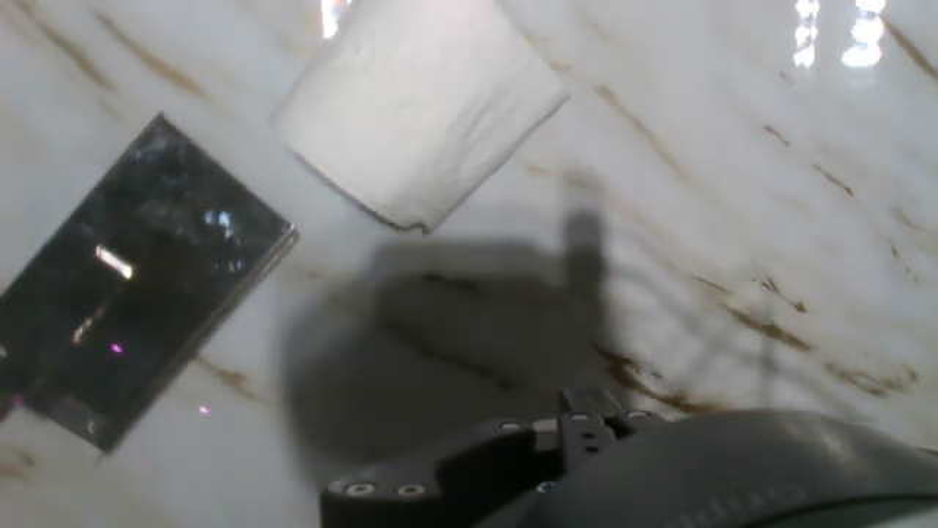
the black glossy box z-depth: 392 mm
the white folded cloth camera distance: 307 mm
